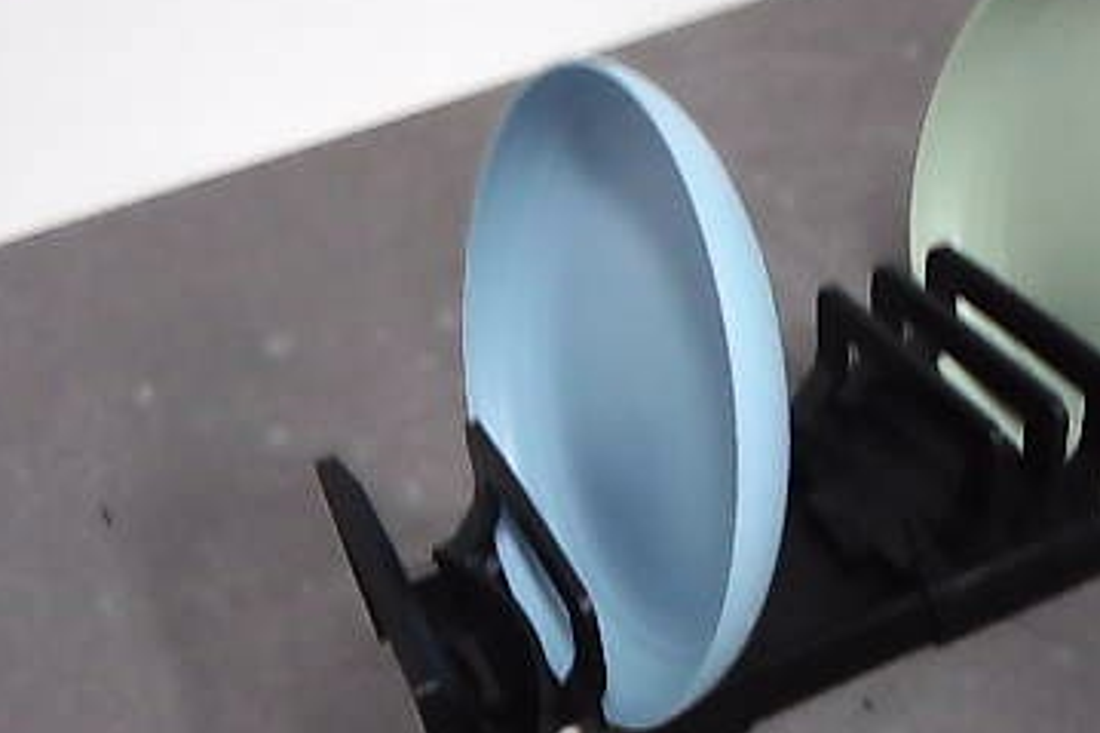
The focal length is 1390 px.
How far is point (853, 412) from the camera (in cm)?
52.0
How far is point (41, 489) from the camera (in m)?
0.59
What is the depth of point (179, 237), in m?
0.74
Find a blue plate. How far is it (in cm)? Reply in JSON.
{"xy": [623, 357], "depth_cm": 44.3}
